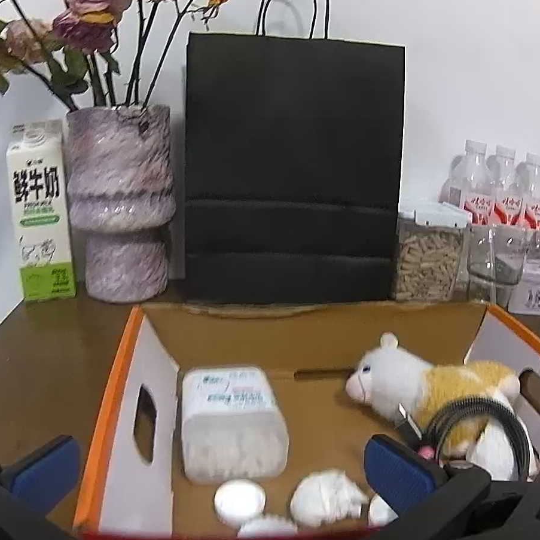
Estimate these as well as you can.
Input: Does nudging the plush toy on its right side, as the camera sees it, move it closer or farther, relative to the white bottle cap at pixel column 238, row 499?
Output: closer
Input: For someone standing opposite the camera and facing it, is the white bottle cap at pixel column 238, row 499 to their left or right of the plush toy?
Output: right
